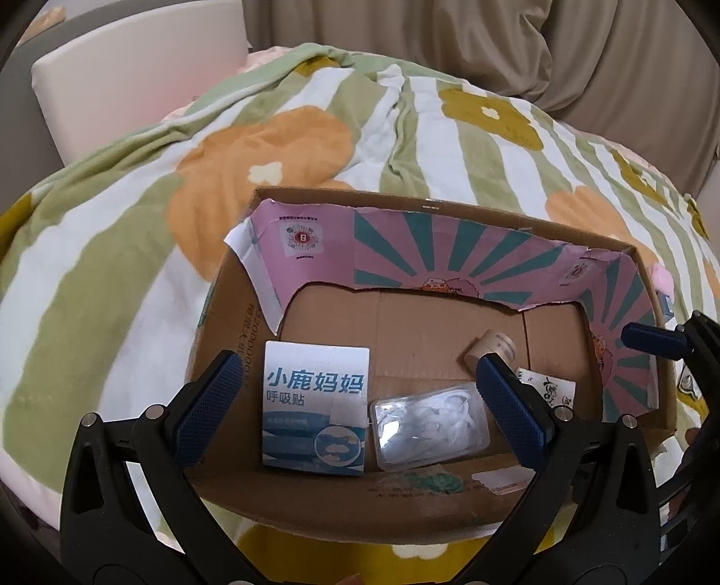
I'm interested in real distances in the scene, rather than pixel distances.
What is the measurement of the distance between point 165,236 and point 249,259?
11.3 cm

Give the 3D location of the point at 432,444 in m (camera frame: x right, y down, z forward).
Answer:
(0.051, 0.120, 0.164)

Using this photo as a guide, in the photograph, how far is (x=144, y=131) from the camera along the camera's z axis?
9.53 inches

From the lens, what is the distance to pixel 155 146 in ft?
0.830

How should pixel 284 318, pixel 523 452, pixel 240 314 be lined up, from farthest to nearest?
1. pixel 284 318
2. pixel 240 314
3. pixel 523 452

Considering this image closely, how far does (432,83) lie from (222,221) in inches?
25.86

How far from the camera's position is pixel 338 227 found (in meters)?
0.178

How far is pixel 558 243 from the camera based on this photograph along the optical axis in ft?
0.518

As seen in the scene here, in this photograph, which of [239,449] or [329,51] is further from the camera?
[329,51]

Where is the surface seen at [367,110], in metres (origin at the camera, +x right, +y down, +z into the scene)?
(0.011, -0.250, 0.368)

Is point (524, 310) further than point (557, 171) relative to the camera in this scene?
No

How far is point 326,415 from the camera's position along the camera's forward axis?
15.0 centimetres

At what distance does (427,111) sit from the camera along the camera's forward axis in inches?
18.56

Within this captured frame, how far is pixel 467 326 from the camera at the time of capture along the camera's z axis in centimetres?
22.1

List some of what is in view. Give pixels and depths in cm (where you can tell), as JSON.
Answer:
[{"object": "black-and-white printed packet", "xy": [547, 389], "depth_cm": 16.7}, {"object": "clear plastic case", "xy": [430, 425]}, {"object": "open cardboard box", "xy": [450, 500], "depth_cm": 9.5}, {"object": "small beige jar", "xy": [493, 349]}]

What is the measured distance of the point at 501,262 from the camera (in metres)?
0.185

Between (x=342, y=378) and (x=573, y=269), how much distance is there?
198mm

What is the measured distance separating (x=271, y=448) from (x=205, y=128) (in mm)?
393
